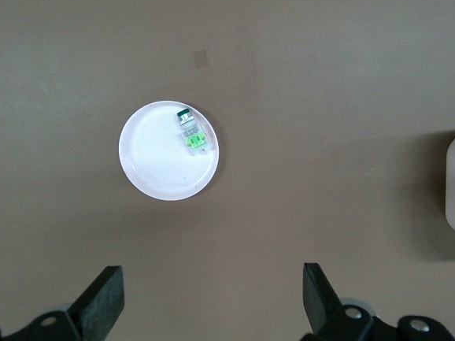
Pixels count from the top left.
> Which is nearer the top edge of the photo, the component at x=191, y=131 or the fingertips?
the component at x=191, y=131
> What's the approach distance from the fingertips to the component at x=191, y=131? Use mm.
387 mm
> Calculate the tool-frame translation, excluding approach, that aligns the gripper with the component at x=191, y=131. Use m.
left: 0.067 m / up: 0.072 m
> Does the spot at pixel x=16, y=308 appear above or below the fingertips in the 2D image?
below
